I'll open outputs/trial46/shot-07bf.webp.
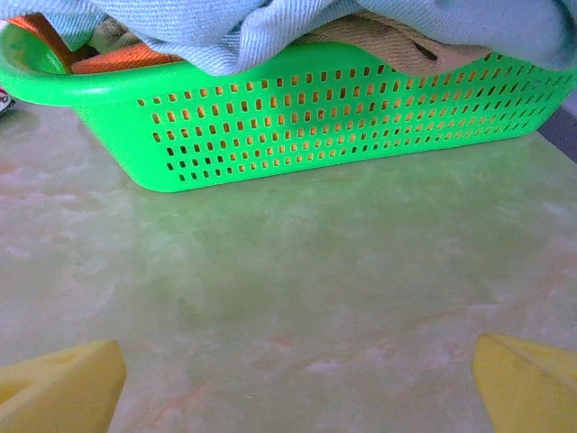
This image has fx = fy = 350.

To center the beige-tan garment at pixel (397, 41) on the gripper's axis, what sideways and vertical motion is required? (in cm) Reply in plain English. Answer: The sideways and vertical offset from the gripper's axis to the beige-tan garment at pixel (397, 41) is 4.2 centimetres right and 7.8 centimetres up.
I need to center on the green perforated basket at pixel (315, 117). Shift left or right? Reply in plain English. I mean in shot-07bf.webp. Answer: Aligning the TCP with the green perforated basket at pixel (315, 117) requires a shift to the right.
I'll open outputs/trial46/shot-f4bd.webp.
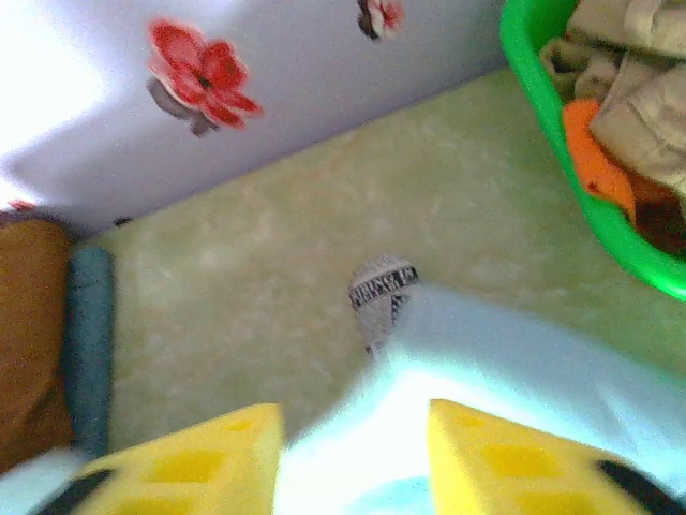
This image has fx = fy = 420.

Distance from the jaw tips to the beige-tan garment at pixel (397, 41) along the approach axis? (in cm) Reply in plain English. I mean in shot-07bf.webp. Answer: In the gripper's forward direction, the gap from the tips to the beige-tan garment at pixel (397, 41) measures 9.4 centimetres.
